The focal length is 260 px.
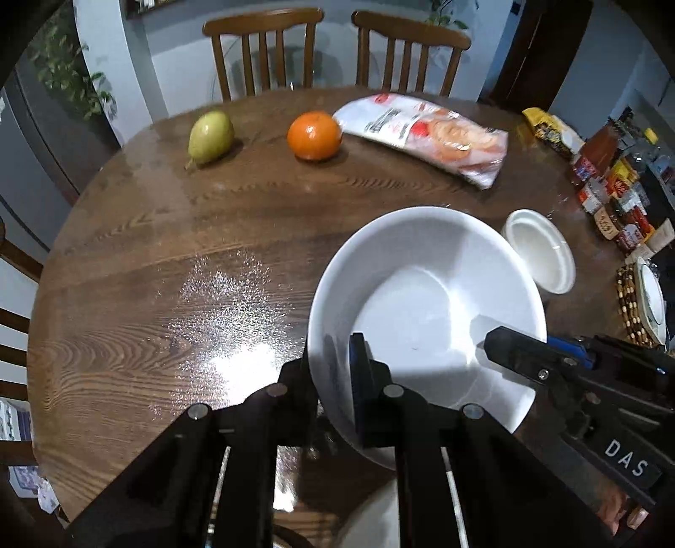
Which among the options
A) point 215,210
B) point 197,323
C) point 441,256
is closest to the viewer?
point 441,256

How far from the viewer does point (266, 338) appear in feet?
0.604

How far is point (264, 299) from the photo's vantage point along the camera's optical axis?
7.77 inches

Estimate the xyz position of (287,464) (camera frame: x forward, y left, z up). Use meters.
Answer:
(0.143, 0.036, -0.132)

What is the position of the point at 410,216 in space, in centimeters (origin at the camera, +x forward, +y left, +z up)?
(11.2, -3.2, 2.7)

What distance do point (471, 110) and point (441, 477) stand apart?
57.5cm

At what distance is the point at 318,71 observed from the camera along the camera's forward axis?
36.59 inches

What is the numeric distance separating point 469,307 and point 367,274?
6.5 cm

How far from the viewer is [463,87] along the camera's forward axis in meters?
1.047

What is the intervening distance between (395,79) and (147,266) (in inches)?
40.33

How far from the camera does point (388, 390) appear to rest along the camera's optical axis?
7.5cm

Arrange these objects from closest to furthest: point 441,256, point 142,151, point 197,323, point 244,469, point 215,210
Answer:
1. point 244,469
2. point 441,256
3. point 197,323
4. point 215,210
5. point 142,151

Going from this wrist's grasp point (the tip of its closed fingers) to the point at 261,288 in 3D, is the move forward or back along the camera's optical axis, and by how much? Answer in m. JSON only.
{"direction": "forward", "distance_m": 0.071}

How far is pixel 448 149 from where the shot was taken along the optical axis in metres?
0.246

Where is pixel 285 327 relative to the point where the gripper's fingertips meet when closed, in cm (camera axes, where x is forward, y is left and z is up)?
(5.8, 4.0, -0.4)

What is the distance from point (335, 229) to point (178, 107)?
50.42 inches

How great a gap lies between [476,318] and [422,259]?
4.8cm

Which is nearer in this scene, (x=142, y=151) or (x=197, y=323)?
(x=197, y=323)

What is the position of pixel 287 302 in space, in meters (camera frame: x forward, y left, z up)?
(0.198, 0.040, -0.020)

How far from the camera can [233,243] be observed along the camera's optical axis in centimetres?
21.8

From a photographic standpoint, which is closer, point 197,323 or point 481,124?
point 197,323

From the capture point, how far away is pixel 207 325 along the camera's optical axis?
0.184m

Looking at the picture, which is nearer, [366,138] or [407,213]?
[407,213]

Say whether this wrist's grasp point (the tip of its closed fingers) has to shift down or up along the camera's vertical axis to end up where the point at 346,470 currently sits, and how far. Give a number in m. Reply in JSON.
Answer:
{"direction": "down", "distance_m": 0.101}

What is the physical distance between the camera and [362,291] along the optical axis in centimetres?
12.8

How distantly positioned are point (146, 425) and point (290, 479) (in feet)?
0.406

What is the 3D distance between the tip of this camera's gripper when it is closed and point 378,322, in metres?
0.024
